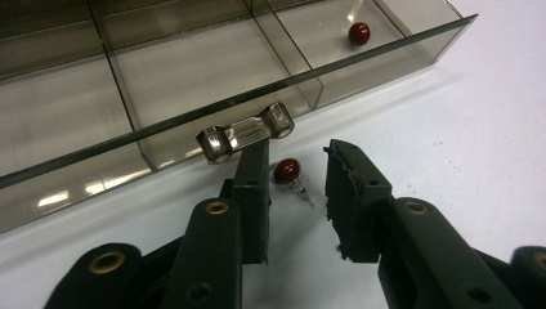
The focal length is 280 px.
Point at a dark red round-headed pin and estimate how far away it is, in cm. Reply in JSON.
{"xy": [358, 35], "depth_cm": 14.4}
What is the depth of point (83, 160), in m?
0.080
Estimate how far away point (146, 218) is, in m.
0.104
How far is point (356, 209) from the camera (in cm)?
6.6
